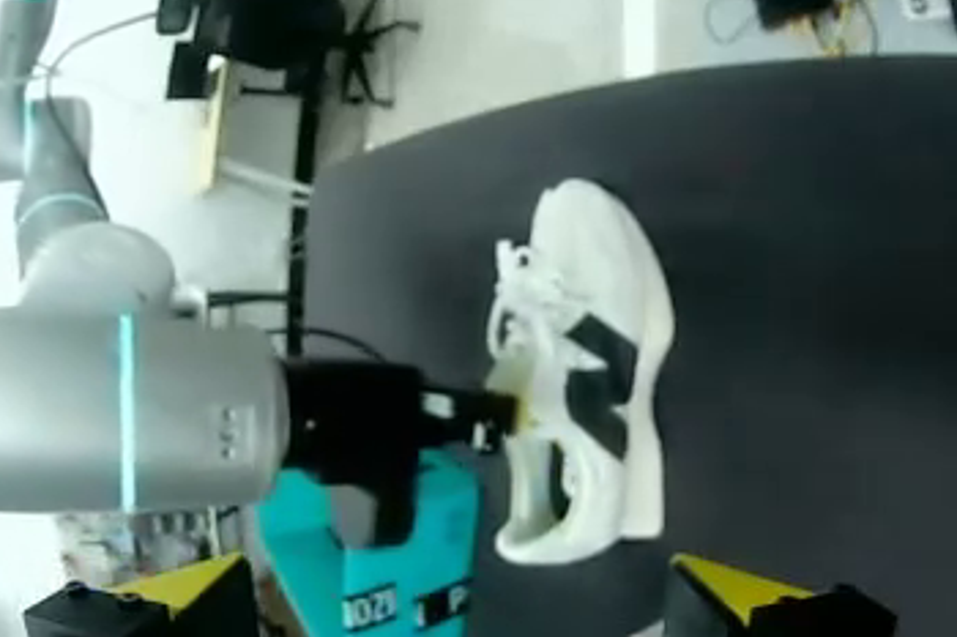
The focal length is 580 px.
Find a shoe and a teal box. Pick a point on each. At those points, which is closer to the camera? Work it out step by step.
Shoe: at (581, 329), depth ≈ 40.5 cm
Teal box: at (381, 611), depth ≈ 58.6 cm
Depths: 40.5 < 58.6
Closer to the camera: shoe
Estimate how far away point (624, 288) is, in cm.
39.4
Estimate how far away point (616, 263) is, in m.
0.396
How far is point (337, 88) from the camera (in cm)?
294.0
